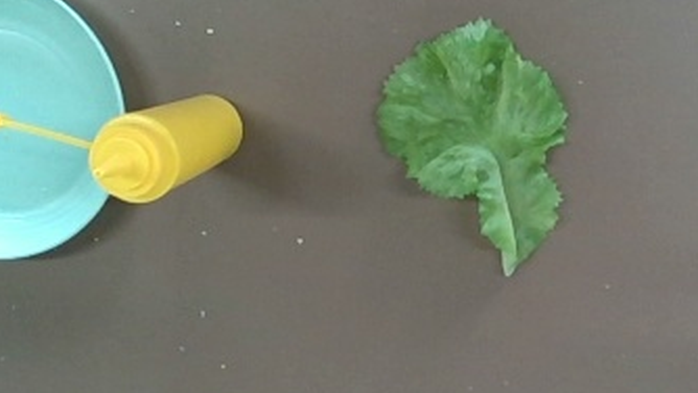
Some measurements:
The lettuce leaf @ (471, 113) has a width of 14.3 cm.
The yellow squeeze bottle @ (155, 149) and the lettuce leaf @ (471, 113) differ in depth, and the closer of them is the yellow squeeze bottle.
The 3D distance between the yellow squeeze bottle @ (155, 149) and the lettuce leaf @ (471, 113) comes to 21.5 cm.
